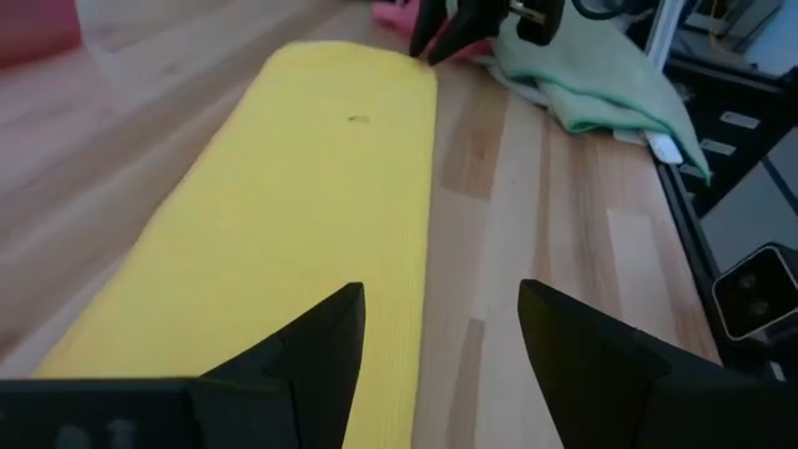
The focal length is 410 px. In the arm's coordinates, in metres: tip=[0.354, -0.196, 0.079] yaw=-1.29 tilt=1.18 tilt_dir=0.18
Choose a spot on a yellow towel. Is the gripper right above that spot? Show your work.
Yellow towel: at (289, 218)
Going straight down, the gripper lands at: (381, 422)
Gap right in the picture ≈ -0.059 m
Gap up in the picture ≈ 0.113 m
Picture right, in the arm's axes = (cos(yaw), sin(yaw)) = (cos(-1.29), sin(-1.29)) = (0.277, -0.961)
Picture up, in the arm's axes = (-sin(yaw), cos(yaw)) = (0.961, 0.277)
Move = gap right * picture right + gap up * picture up = -0.059 * (0.277, -0.961) + 0.113 * (0.961, 0.277) = (0.092, 0.088) m
Target = tip + move = (0.354, -0.196) + (0.092, 0.088) = (0.446, -0.108) m
Distance to move = sqrt(0.092^2 + 0.088^2) = 0.127 m
Lined up (within 0.02 m)? 0.127 >= 0.02, so no
